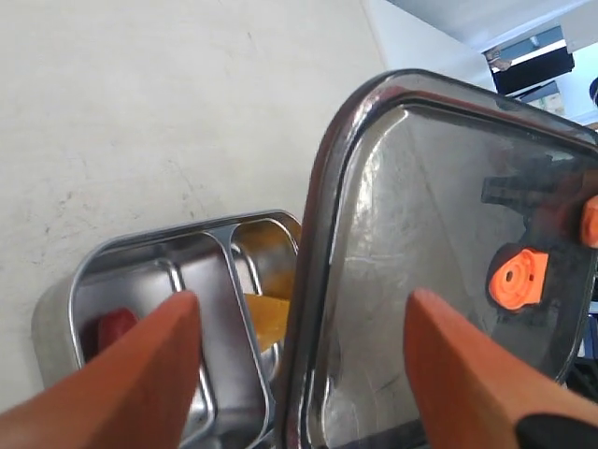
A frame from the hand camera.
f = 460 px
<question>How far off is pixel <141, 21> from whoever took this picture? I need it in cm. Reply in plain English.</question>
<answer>The estimated depth of pixel <141, 21> from the camera is 40.0 centimetres.</answer>
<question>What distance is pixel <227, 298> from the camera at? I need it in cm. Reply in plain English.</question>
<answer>The distance from the camera to pixel <227, 298> comes out to 32.6 centimetres.</answer>
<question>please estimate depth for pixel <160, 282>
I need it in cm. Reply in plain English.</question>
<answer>Seen from the camera, pixel <160, 282> lies at a depth of 33.0 centimetres.</answer>
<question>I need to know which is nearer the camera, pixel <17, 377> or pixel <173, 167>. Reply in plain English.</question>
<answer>Pixel <17, 377> and pixel <173, 167> differ in depth, and the closer of them is pixel <17, 377>.</answer>
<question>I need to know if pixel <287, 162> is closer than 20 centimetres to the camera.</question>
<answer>no</answer>
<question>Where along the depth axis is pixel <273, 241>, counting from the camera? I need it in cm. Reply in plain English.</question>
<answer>Seen from the camera, pixel <273, 241> lies at a depth of 39.7 centimetres.</answer>
